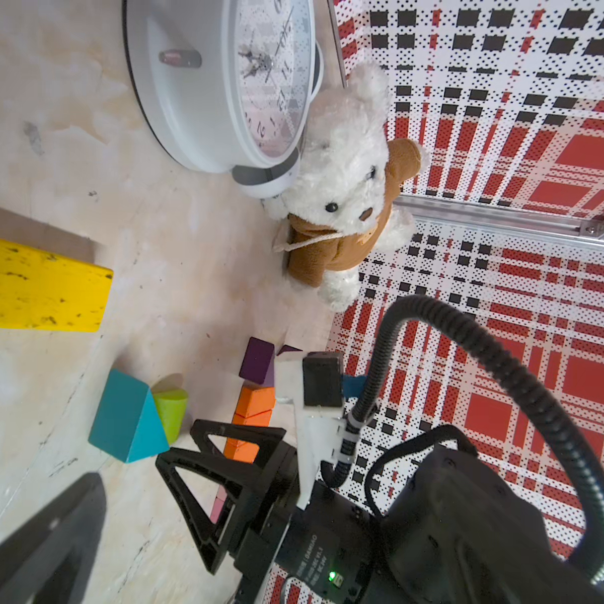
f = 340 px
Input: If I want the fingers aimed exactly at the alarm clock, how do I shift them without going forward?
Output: Roughly 2.0 centimetres to the left and 10.8 centimetres up.
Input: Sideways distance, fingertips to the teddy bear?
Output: Should be 6.8 centimetres to the right.
